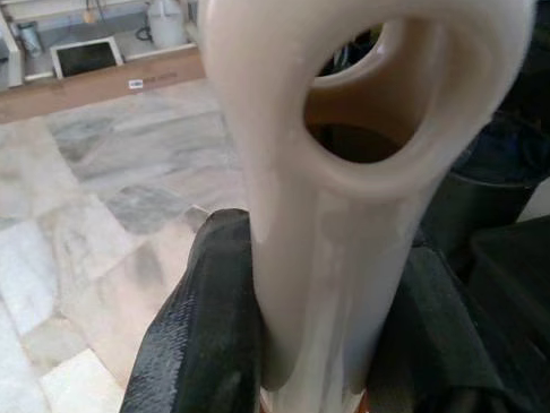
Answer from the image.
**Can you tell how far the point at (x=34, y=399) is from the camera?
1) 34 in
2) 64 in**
1

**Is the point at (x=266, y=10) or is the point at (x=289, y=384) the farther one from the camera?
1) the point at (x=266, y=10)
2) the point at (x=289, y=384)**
2

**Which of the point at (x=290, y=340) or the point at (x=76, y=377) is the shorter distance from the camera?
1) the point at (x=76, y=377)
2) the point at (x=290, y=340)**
2

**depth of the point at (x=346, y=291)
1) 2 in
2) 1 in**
1

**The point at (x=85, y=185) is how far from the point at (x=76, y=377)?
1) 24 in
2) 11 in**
1

